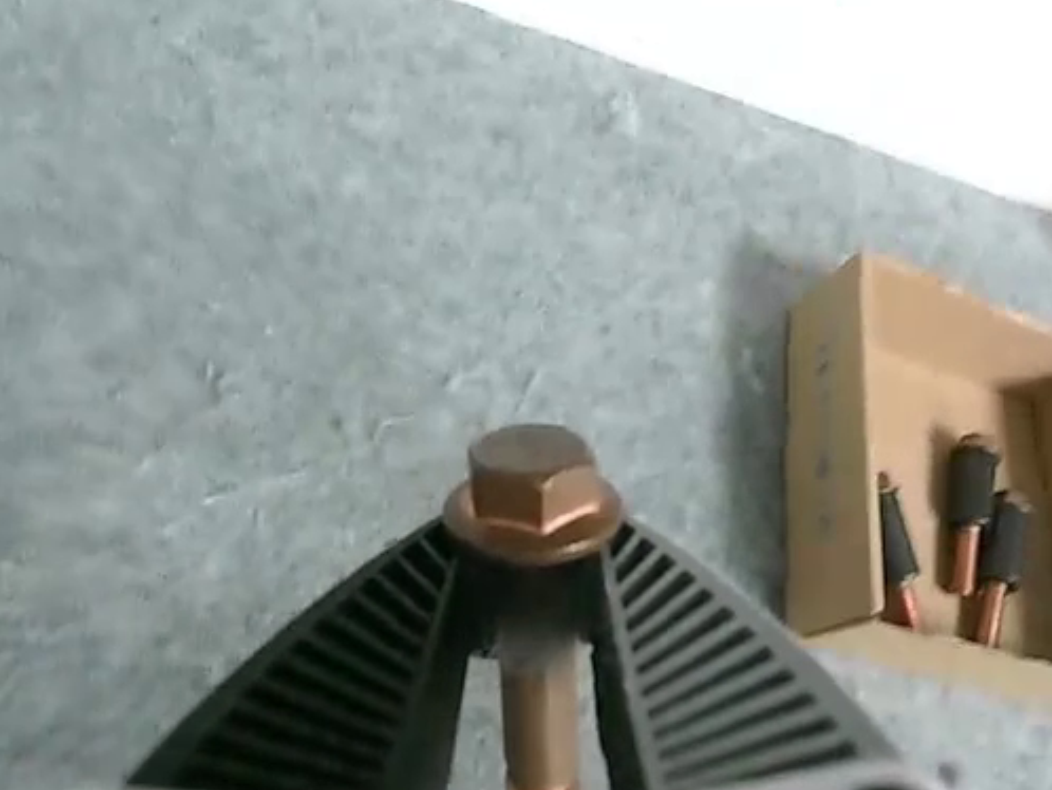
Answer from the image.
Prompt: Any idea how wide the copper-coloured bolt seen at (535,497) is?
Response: I'd say 1.9 cm.

